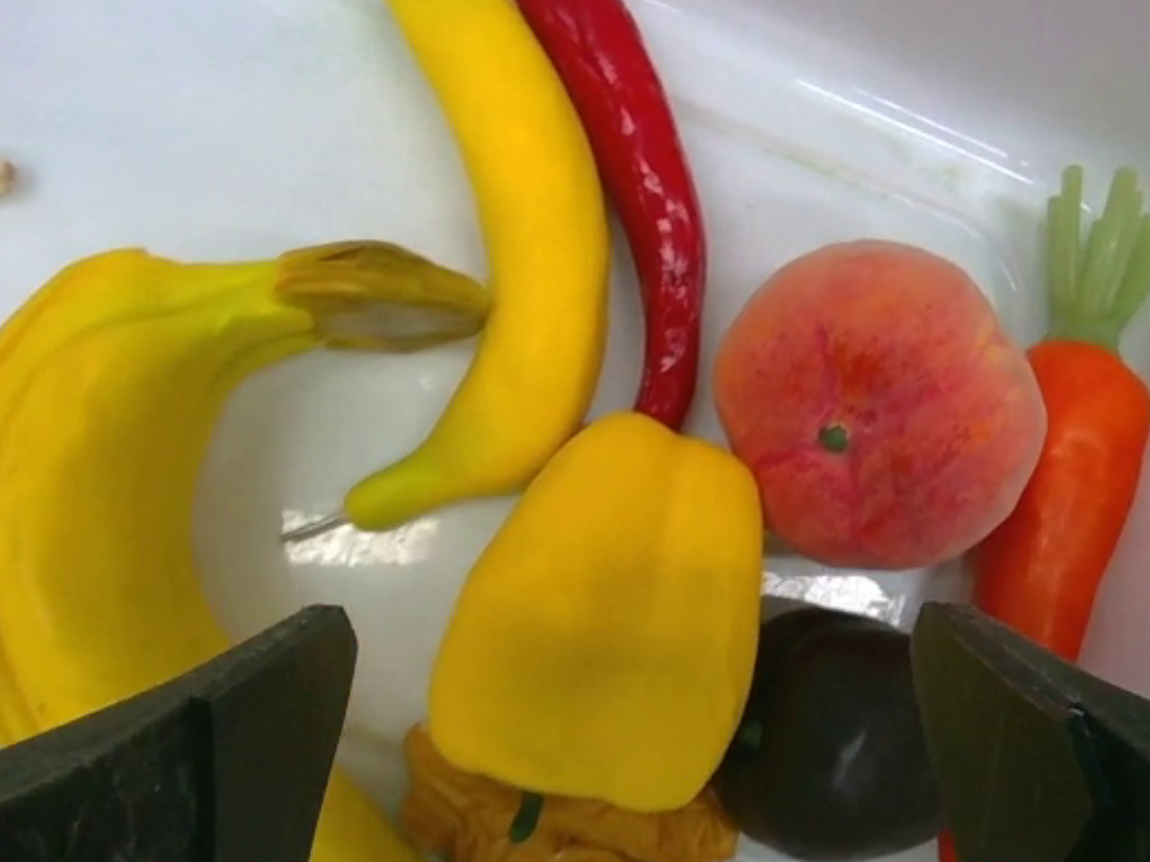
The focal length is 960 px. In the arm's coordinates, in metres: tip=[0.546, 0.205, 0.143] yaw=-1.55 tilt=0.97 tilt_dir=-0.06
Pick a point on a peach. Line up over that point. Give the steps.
Peach: pixel (876, 384)
Spot straight below the gripper: (614, 613)
Error right in the image ≈ 0.056 m
Error up in the image ≈ 0.048 m
Image right, in the arm's axes = (cos(yaw), sin(yaw)) = (cos(-1.55), sin(-1.55)) = (0.021, -1.000)
Image up, in the arm's axes = (-sin(yaw), cos(yaw)) = (1.000, 0.021)
Move = error right * image right + error up * image up = 0.056 * (0.021, -1.000) + 0.048 * (1.000, 0.021) = (0.049, -0.055) m
Goal = tip + move = (0.546, 0.205) + (0.049, -0.055) = (0.595, 0.150) m
Length of the move = sqrt(0.049^2 + (-0.055)^2) = 0.074 m
Already lined up (within 0.02 m)? 0.074 >= 0.02, so no
